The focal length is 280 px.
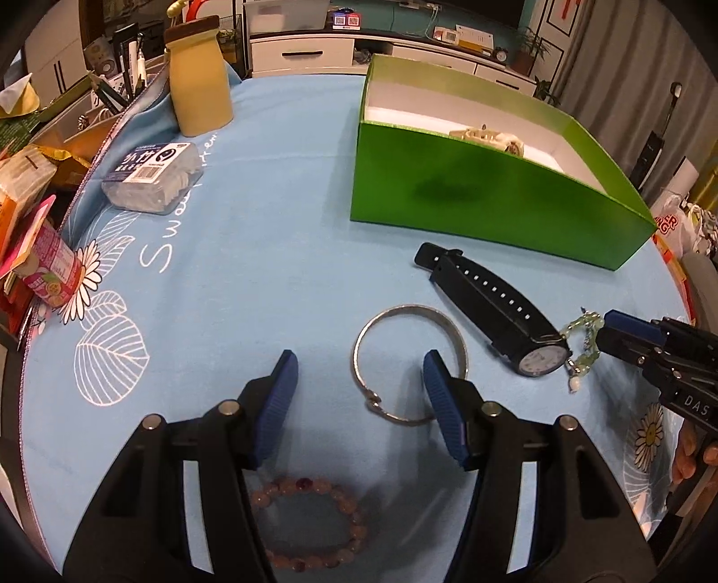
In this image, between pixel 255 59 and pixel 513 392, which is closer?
pixel 513 392

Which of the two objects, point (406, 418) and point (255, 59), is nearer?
point (406, 418)

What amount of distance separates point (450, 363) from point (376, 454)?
0.060 m

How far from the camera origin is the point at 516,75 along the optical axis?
133.5cm

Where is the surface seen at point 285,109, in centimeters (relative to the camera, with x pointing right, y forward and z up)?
(-8.8, 27.2, 20.7)

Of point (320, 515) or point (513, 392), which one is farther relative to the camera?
point (513, 392)

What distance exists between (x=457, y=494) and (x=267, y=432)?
9.7 centimetres

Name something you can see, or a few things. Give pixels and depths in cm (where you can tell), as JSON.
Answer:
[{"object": "green bead bracelet", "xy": [583, 341]}, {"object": "yellow bottle-shaped case", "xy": [198, 84], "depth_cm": 19.2}, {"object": "pink bead bracelet", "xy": [310, 524]}, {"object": "black watch", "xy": [494, 309], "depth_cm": 12.9}, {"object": "green box", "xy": [484, 196], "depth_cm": 15.0}, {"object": "silver bangle", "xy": [372, 394]}]

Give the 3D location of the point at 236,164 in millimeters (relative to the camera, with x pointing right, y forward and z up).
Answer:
(-107, 207, 104)

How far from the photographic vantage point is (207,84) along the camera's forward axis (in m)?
0.199

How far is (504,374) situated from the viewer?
0.133m

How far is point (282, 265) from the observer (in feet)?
0.514

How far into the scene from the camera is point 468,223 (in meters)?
0.171

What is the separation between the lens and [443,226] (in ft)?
0.580

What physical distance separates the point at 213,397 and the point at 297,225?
116 millimetres

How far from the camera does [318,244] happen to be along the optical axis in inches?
6.59

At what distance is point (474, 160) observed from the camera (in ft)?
0.423

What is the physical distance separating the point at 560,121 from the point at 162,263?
456 millimetres
